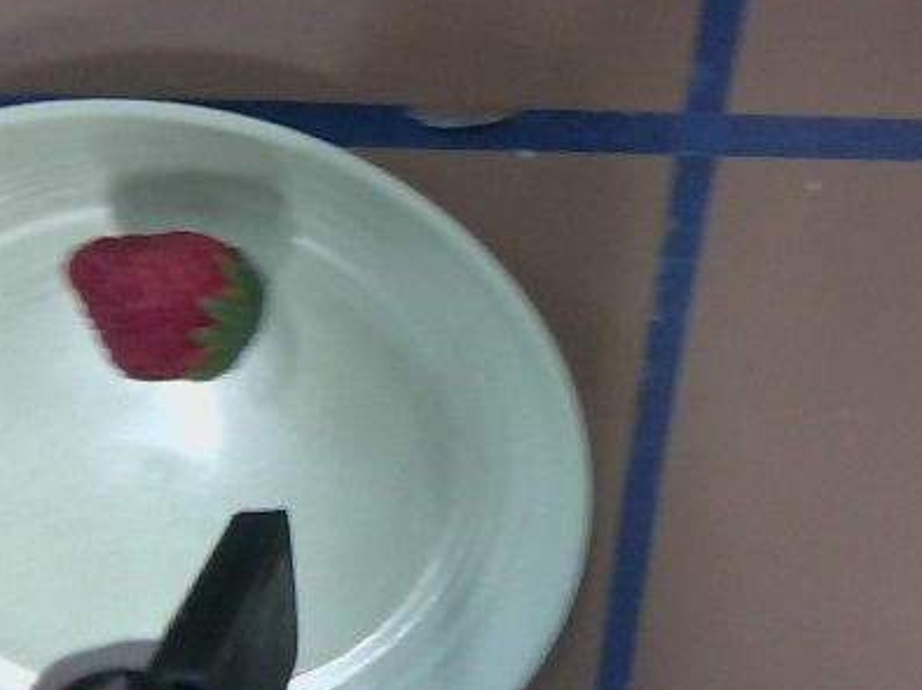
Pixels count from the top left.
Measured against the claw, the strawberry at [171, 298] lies left.
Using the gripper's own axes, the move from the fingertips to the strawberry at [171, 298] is 0.085 m to the left, 0.021 m up and 0.058 m forward.
